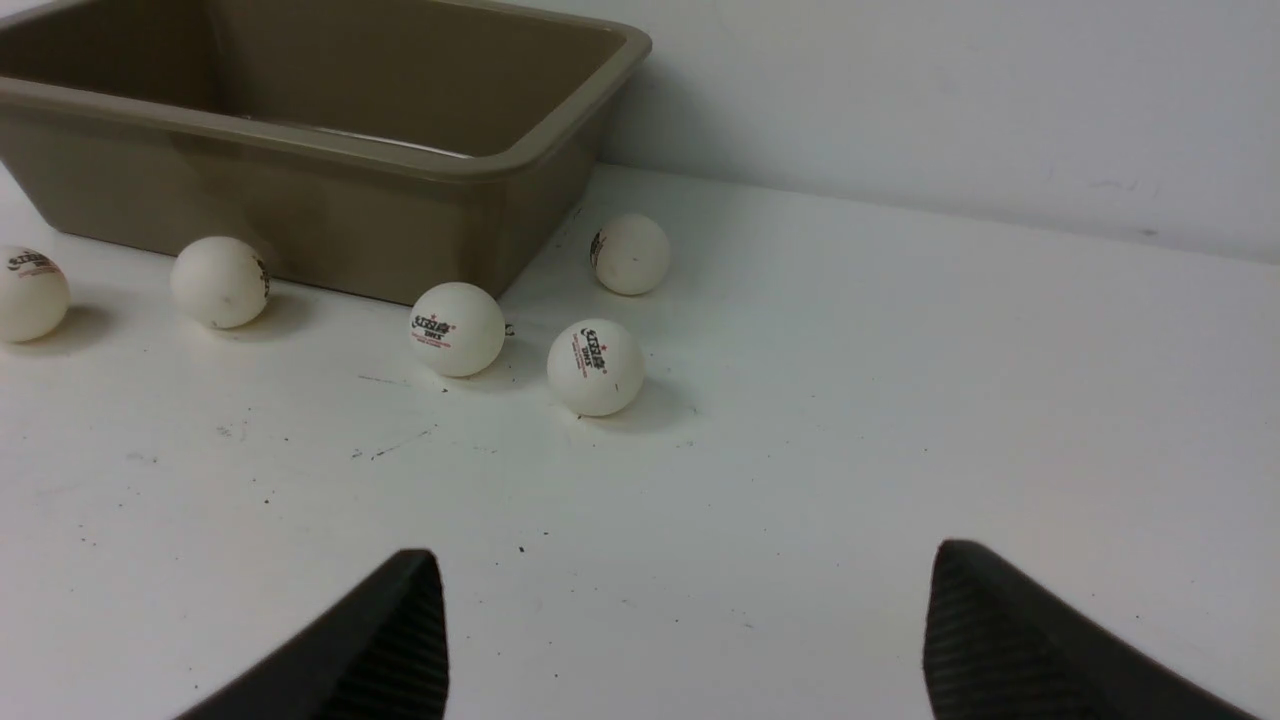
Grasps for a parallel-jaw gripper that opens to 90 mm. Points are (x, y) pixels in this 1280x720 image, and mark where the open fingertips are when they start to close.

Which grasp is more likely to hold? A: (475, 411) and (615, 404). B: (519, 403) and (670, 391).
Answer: B

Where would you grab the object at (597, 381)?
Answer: [[526, 406], [662, 387]]

